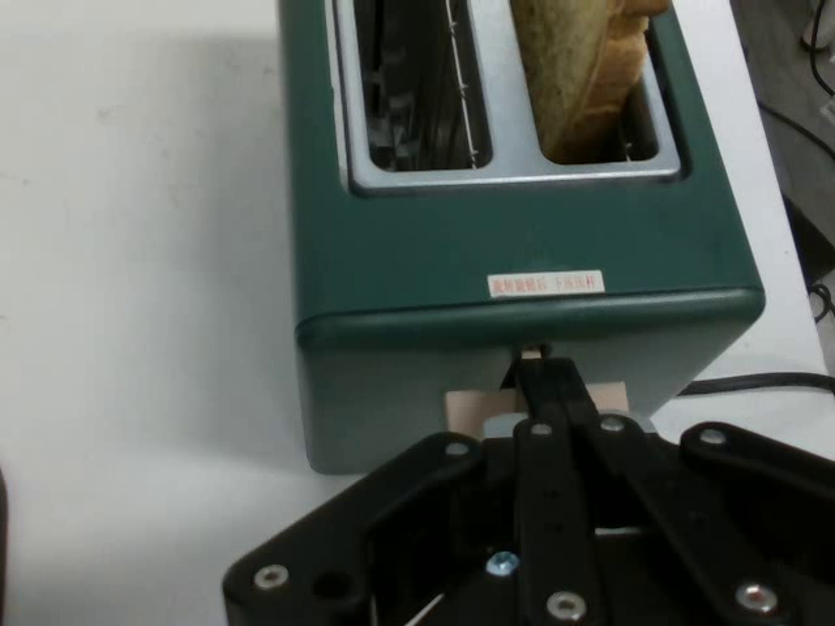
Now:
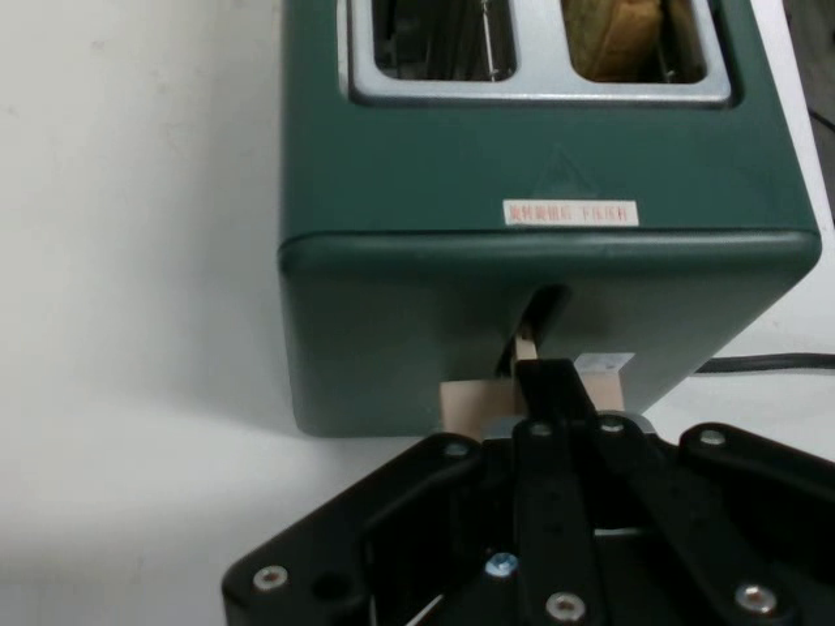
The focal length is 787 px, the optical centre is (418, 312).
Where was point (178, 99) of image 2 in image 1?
[181, 163]
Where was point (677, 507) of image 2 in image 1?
on the gripper
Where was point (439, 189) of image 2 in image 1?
[431, 269]
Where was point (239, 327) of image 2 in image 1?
[250, 375]
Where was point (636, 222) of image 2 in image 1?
[602, 288]
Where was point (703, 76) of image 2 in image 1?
[656, 152]
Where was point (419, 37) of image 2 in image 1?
[404, 102]
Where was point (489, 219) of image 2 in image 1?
[476, 293]
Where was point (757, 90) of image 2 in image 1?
[704, 163]
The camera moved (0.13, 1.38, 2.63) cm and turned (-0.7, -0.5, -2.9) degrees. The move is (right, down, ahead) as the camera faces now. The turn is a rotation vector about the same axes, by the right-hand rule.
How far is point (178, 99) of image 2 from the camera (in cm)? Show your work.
In image 1: (181, 163)
Lens distortion: small
Corrected for the turn = (181, 163) rotated by (0.7, 0.5, 2.9) degrees = (196, 142)
Parallax in y = 142 - 99 = 43 px
Pixels from centre = 142 - 312 = -170 px
Depth = (focal length * move down - pixels from centre * move ahead) / parallax = (787 * 1.38 - (-170) * 2.63) / 43 = (1086.06 - (-447.1)) / 43 = 1533.16 / 43 = 35.7 cm
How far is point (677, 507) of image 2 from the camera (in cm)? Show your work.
In image 1: it moves with the camera, so can't triangulate
Depth by eye ~ 11.5 cm
